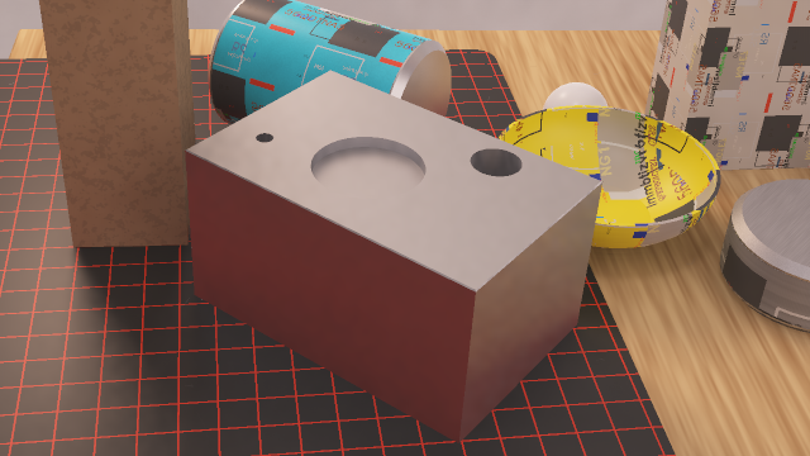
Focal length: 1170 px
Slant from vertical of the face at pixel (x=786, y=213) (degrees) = 90 deg
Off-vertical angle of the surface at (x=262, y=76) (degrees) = 22 deg
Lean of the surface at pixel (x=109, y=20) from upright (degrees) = 0 deg
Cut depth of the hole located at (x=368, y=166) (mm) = 5 mm
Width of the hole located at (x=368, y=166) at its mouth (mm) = 47 mm
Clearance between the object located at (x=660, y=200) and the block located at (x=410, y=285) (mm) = 25 mm
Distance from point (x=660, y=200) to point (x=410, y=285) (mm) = 208 mm
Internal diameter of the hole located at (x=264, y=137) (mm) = 8 mm
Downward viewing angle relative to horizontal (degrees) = 35 deg
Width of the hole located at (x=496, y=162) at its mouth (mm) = 22 mm
